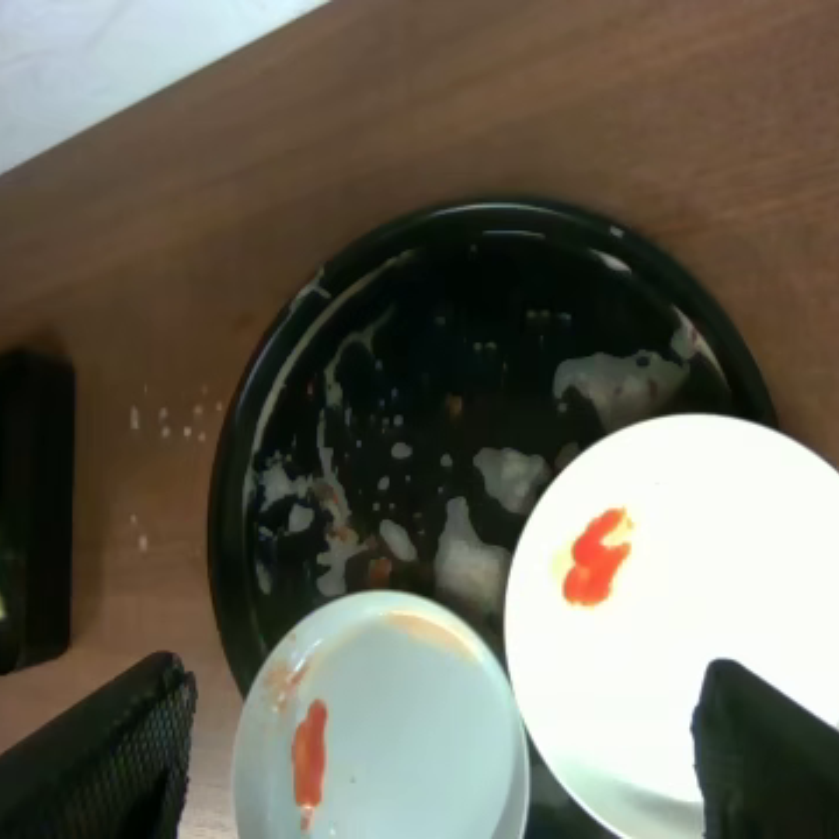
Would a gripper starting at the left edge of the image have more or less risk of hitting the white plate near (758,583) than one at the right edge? less
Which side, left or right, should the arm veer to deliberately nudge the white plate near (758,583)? right
